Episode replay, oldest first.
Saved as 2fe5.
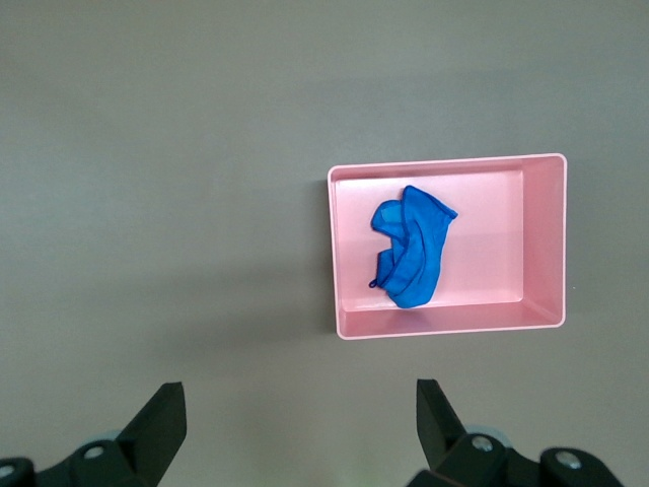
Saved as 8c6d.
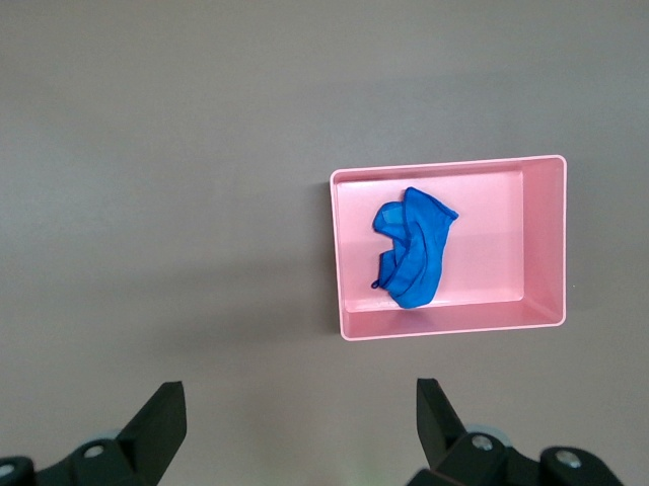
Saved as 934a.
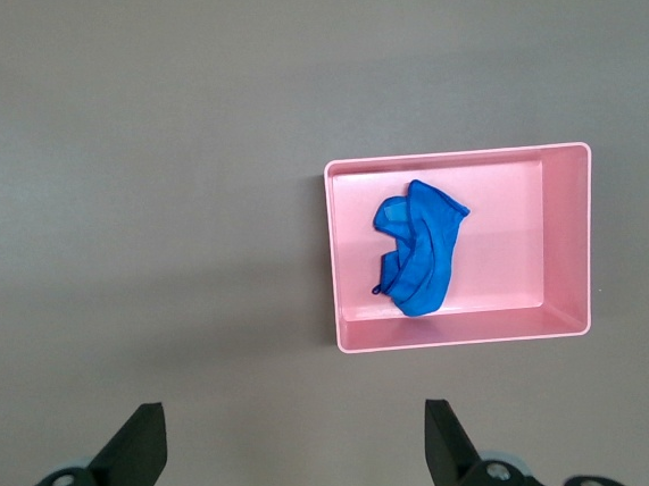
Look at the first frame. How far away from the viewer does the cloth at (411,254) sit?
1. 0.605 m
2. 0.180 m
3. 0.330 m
1. 0.605 m
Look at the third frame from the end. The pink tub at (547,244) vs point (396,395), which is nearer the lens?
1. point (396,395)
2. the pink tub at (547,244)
2. the pink tub at (547,244)
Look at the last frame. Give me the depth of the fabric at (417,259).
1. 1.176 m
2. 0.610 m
2. 0.610 m
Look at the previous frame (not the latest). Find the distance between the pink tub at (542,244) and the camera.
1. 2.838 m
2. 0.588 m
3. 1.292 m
2. 0.588 m
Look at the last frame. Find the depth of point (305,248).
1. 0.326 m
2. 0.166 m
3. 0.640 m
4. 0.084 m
3. 0.640 m
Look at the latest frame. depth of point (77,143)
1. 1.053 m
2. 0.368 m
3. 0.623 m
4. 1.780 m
3. 0.623 m
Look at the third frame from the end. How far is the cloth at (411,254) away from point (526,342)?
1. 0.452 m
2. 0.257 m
2. 0.257 m
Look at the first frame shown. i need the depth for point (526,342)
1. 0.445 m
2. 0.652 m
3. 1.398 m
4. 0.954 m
2. 0.652 m
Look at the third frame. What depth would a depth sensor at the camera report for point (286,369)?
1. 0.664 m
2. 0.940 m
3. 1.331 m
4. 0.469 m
1. 0.664 m
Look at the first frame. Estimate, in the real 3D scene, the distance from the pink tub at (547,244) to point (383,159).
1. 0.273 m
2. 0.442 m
1. 0.273 m
